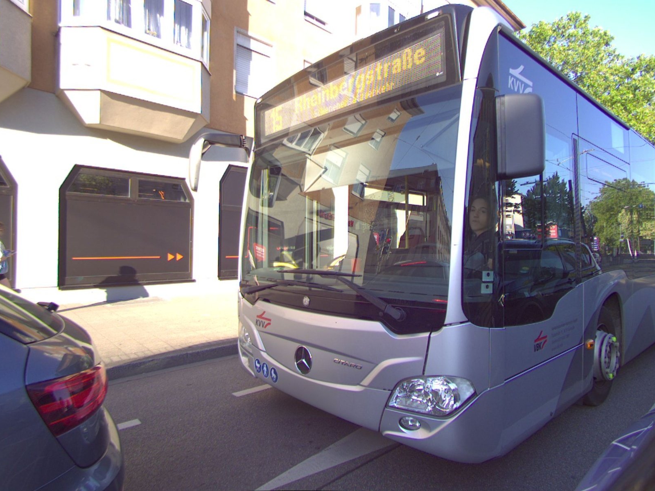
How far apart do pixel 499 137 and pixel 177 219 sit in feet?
28.0

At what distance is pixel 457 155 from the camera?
7.76 feet

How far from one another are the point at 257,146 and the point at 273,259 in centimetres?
113

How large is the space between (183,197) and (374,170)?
833 centimetres

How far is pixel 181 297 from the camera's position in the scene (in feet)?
29.6

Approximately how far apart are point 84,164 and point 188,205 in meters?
2.43

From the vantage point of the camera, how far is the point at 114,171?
8.54 meters

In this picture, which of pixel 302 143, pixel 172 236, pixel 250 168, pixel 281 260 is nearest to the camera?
pixel 302 143

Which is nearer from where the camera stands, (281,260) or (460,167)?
(460,167)

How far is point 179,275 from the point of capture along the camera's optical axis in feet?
31.7

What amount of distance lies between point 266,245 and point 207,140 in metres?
1.13

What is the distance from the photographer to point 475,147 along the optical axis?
2.37 meters

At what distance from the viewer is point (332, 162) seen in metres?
3.35

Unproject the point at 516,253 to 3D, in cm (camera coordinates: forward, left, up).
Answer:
(253, -113, -5)

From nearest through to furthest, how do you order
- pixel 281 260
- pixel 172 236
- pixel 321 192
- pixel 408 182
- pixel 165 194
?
pixel 281 260
pixel 321 192
pixel 408 182
pixel 172 236
pixel 165 194

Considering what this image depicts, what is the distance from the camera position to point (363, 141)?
10.3 feet

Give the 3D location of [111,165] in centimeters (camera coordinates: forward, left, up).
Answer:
(843, 464, 165)

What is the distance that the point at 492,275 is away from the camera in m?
3.07

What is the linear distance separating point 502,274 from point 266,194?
224cm

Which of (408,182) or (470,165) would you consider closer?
(470,165)

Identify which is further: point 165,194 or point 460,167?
point 165,194

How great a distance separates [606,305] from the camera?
454 centimetres

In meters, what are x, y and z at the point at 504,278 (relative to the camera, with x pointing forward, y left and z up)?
(3.08, -1.29, -0.23)
